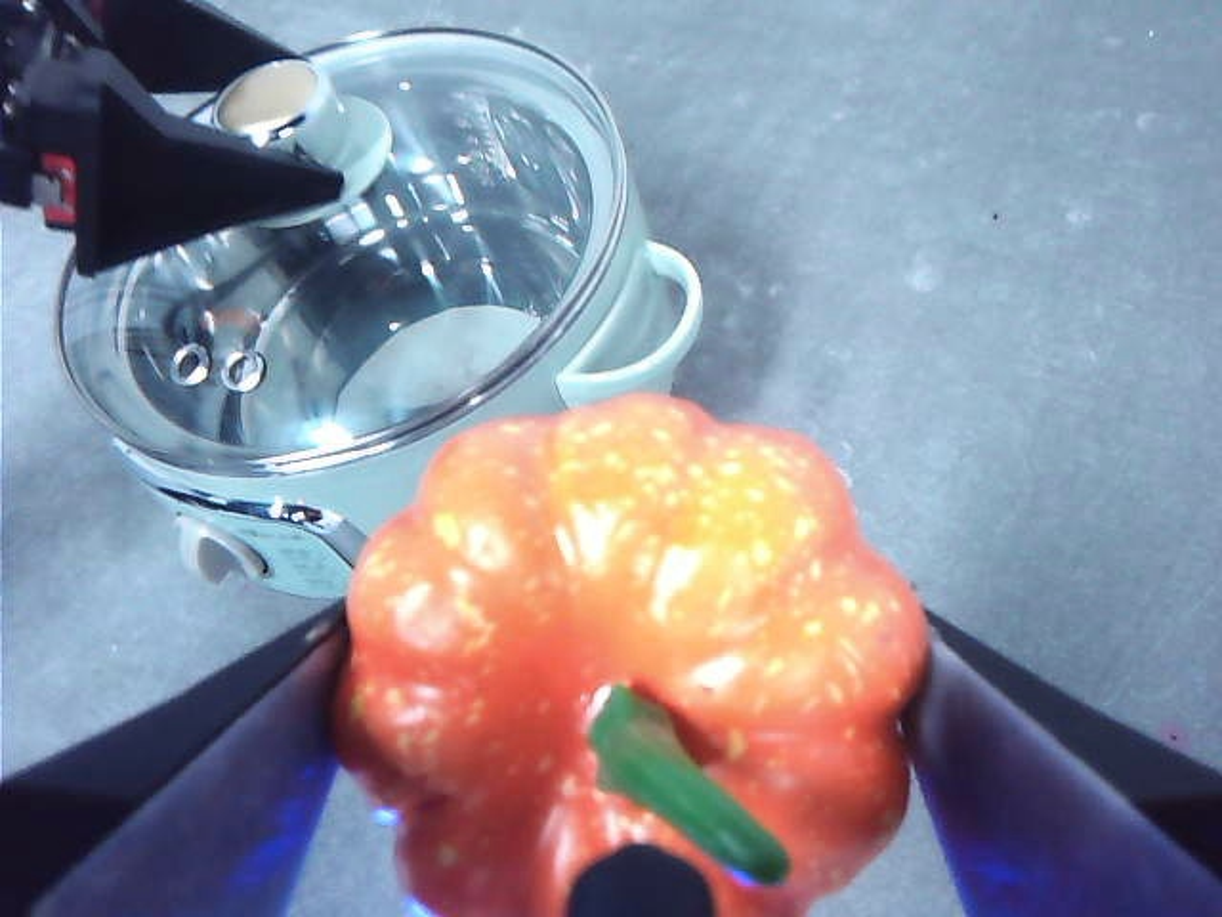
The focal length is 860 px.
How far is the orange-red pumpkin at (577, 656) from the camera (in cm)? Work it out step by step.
Physical size: about 6.5 cm
Opposite edges: (352, 656), (923, 656)
Size in the image = 923 - 352 = 571 px
Distance = focal length * physical size / size in the image = 860 * 6.5 / 571 = 9.8 cm
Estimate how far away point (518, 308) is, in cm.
46.4
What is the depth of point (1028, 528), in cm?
37.8
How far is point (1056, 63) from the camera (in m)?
0.523
